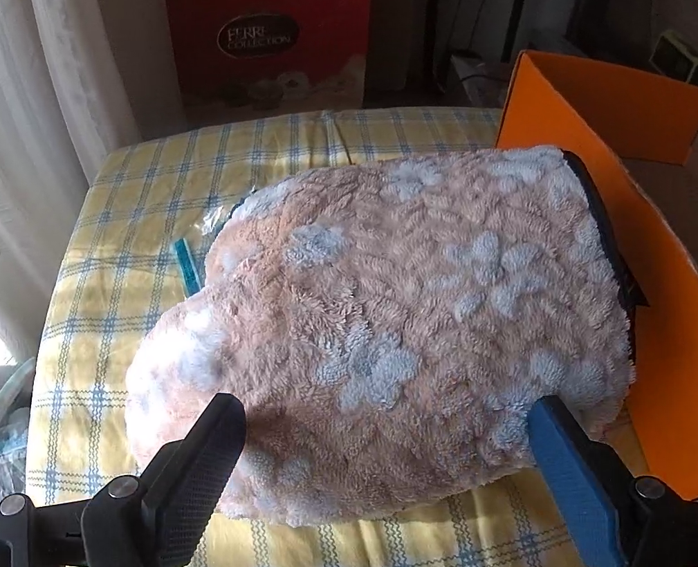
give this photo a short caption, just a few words gripper reaching for fuzzy floral item
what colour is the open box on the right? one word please orange
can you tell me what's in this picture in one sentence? a fluffy pinkish item with pale flower shapes lies on a checked cloth between two gripper fingers, with an open box to the right and a curtain to the left.
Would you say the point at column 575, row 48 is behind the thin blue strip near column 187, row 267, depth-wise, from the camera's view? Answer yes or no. yes
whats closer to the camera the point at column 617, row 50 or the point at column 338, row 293 the point at column 338, row 293
